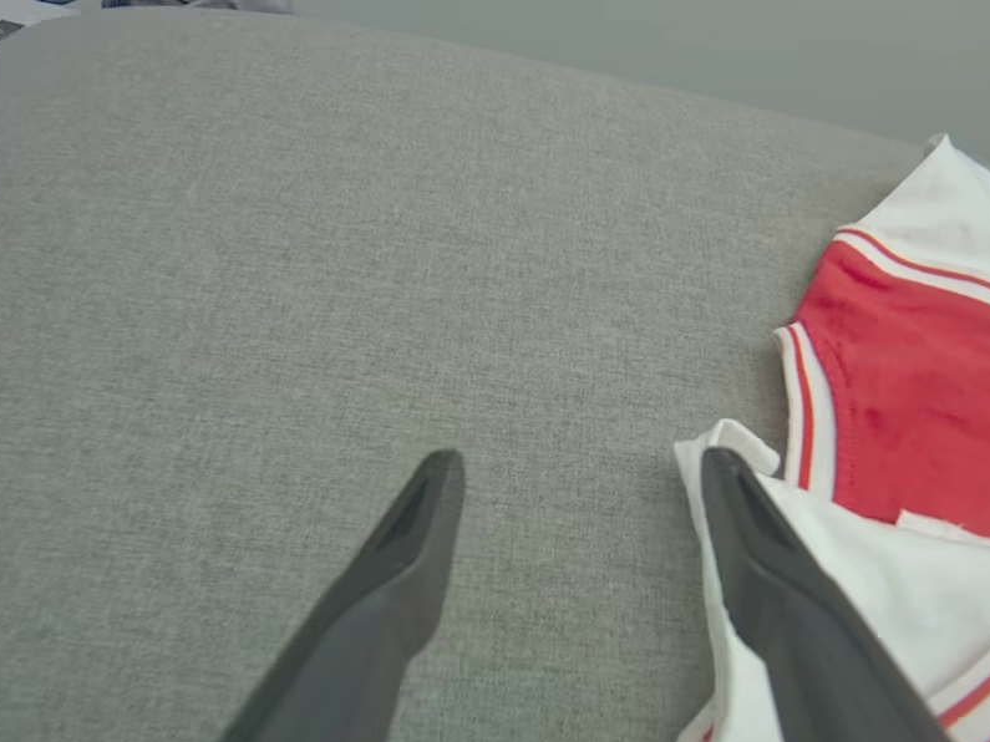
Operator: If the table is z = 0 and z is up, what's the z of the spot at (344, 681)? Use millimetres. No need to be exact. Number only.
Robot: 92
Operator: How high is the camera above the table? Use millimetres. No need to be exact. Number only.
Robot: 165
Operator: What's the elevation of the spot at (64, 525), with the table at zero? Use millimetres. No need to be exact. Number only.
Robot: 0
